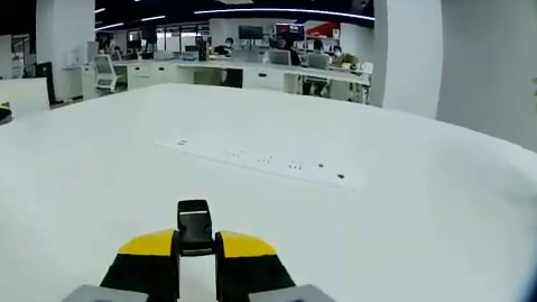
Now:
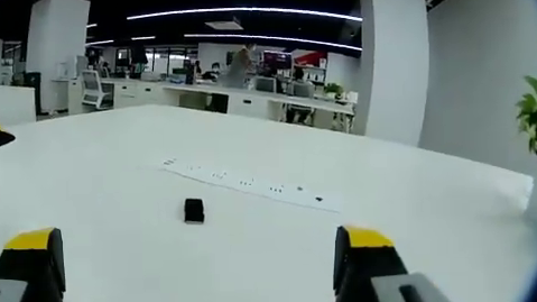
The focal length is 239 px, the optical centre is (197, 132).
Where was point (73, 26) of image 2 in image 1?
[80, 13]
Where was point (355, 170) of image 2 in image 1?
[375, 144]
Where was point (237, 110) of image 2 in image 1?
[252, 84]
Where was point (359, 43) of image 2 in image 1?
[371, 12]
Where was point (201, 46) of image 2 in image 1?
[212, 22]
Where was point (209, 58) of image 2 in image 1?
[221, 34]
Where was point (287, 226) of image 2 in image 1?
[305, 207]
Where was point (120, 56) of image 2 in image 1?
[131, 38]
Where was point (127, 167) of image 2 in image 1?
[137, 150]
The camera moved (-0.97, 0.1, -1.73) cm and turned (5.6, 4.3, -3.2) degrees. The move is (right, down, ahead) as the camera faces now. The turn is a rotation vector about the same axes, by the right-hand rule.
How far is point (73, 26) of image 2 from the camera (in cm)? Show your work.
Match in image 1: (80, 13)
Lens distortion: too large to triangulate
Depth ≈ 397.1 cm
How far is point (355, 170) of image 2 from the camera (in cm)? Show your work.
Match in image 1: (375, 144)
Lens distortion: too large to triangulate
Depth ≈ 39.8 cm
